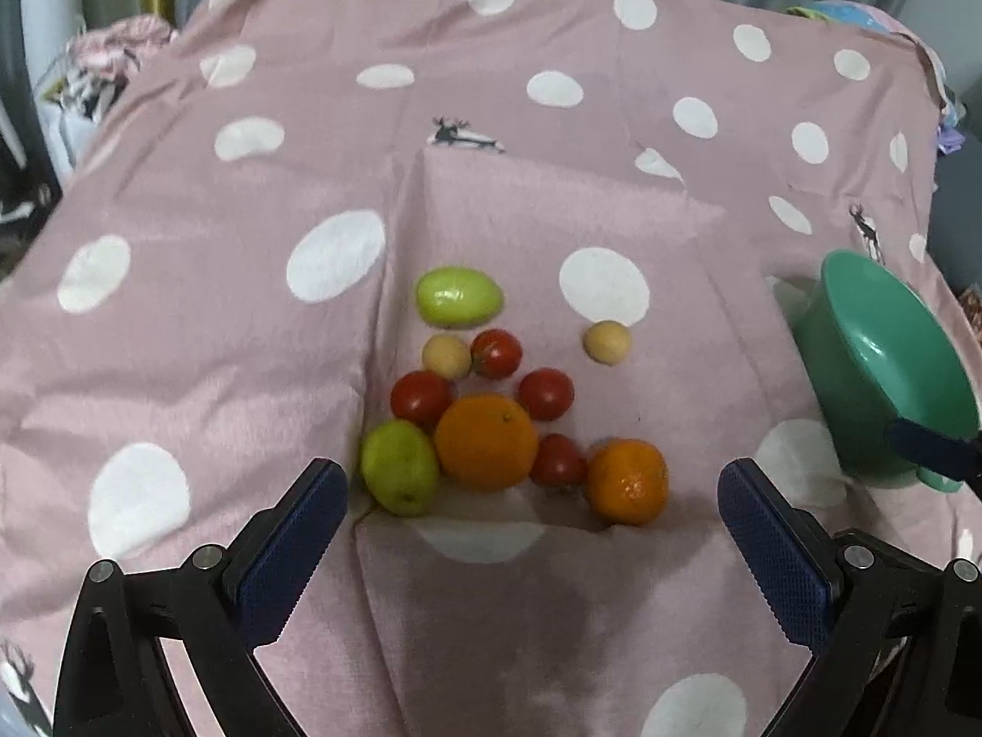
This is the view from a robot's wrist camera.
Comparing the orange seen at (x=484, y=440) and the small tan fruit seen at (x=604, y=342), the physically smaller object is the small tan fruit.
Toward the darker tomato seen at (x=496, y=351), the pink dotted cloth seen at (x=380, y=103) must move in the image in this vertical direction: down.
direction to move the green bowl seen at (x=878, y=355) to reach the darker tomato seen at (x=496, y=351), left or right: left
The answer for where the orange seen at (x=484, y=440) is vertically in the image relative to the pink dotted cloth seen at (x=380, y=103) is down.
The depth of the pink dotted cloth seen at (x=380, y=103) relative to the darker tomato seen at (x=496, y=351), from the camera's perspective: farther.
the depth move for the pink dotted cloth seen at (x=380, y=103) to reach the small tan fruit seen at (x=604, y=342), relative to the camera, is closer
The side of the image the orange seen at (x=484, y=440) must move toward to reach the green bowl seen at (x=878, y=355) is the right.
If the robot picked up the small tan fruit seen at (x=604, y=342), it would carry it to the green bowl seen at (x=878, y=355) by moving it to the right in the frame.
